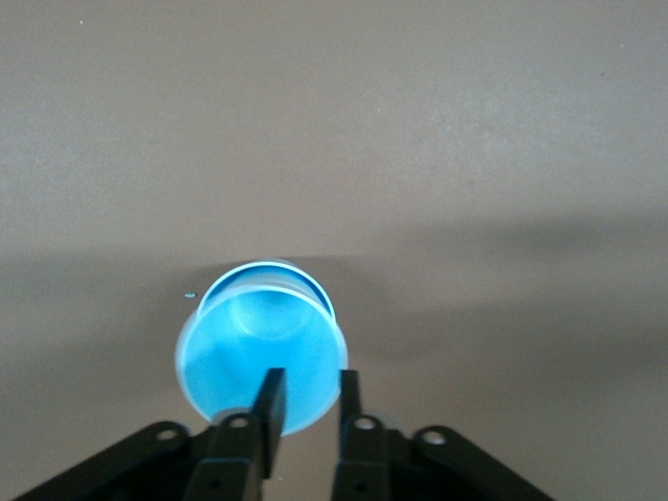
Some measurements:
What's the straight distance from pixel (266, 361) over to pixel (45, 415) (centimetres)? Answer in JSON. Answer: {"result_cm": 17.8}
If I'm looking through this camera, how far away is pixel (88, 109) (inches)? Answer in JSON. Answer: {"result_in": 10.6}
